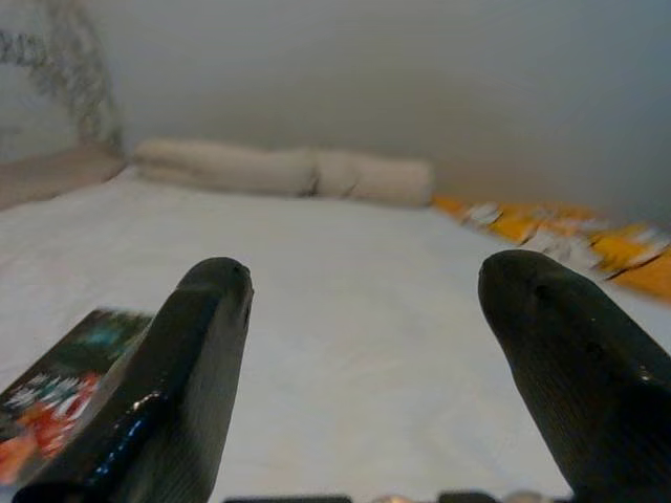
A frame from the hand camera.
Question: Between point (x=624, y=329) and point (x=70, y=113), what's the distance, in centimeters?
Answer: 129.4 centimeters

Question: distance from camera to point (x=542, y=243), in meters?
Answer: 0.912 meters

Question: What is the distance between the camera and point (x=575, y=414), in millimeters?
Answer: 70 millimeters

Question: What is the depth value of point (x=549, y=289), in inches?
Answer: 3.1 inches

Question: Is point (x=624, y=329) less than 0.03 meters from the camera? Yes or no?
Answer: no

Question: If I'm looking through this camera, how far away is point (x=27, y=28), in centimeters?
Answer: 93.1 centimeters

